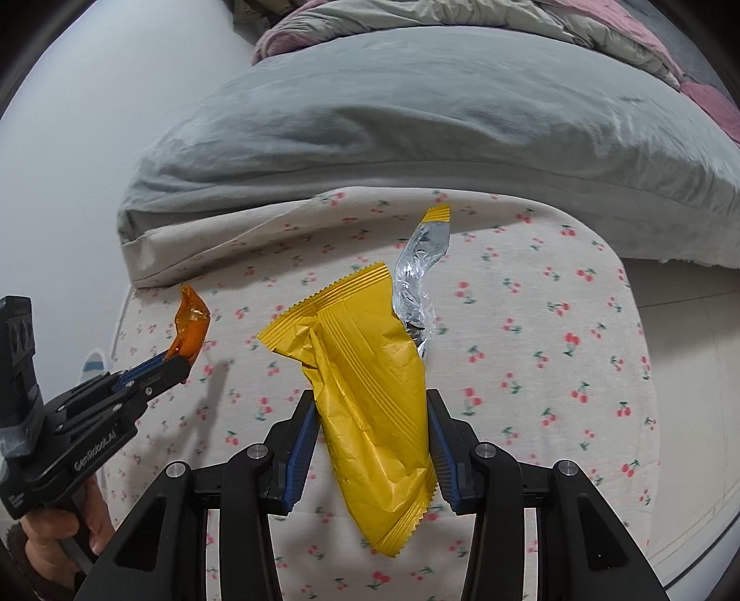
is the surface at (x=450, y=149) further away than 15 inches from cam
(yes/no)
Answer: No
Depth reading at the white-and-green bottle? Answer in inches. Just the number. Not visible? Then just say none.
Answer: none
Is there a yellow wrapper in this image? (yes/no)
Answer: Yes
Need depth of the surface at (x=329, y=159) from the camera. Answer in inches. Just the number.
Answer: 7.7
